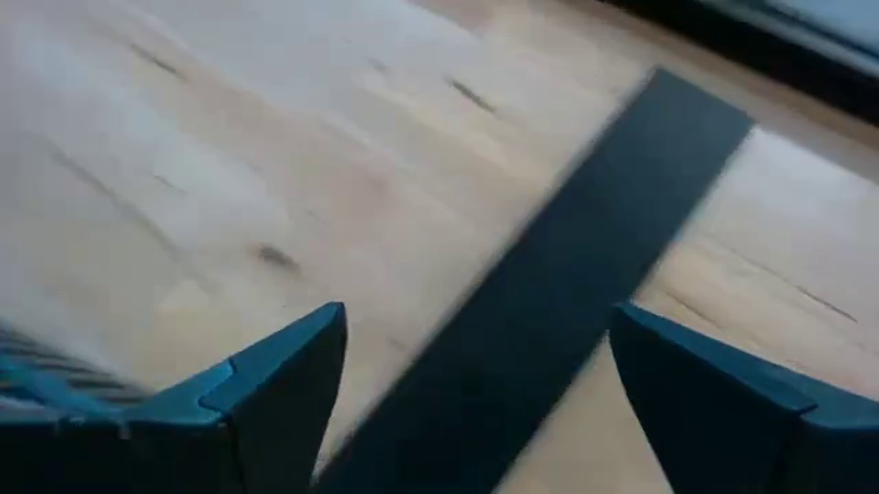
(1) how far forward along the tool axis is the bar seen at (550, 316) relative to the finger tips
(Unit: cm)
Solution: 5.9 centimetres
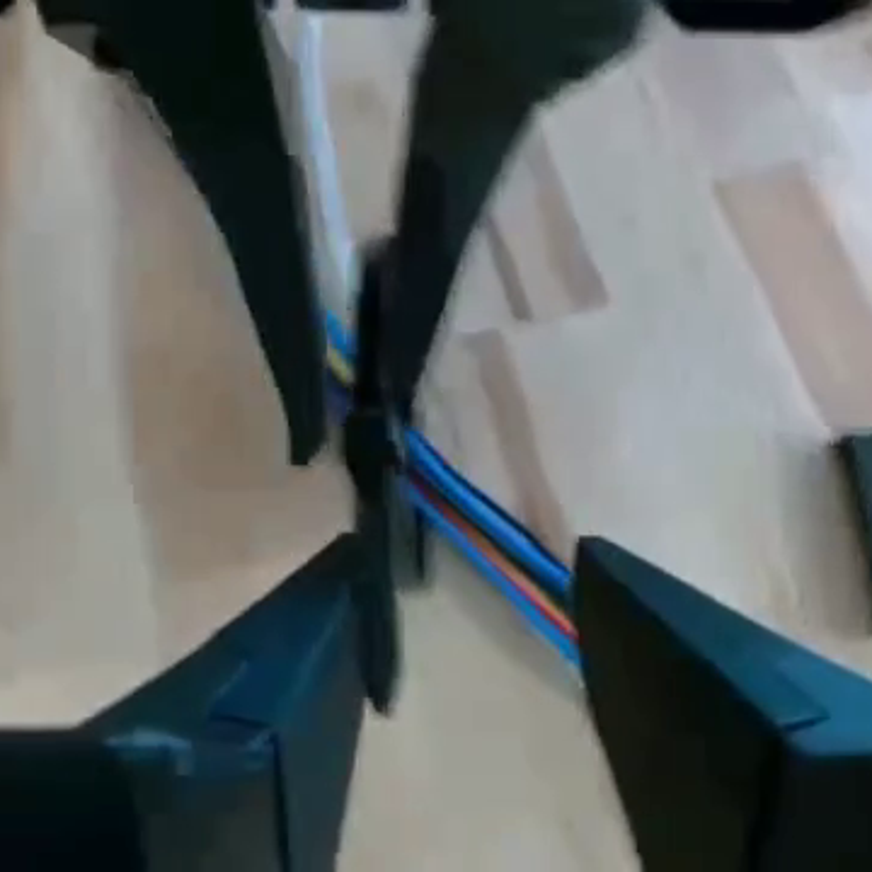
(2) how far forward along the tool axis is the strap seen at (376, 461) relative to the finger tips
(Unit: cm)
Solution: 2.6 centimetres
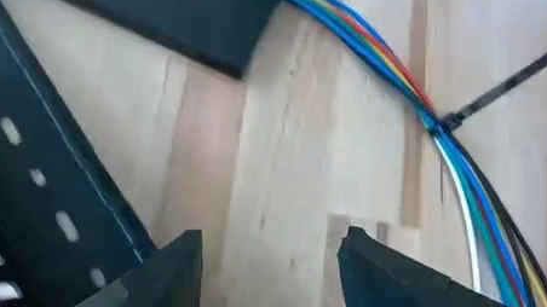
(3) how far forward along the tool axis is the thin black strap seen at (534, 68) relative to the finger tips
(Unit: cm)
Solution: 11.6 centimetres
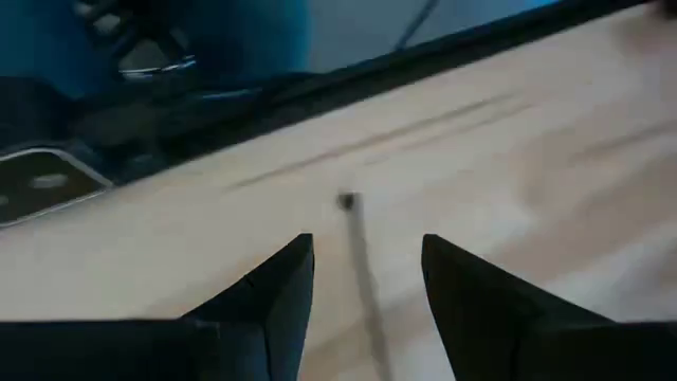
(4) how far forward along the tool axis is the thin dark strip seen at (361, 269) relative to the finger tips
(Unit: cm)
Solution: 3.3 centimetres
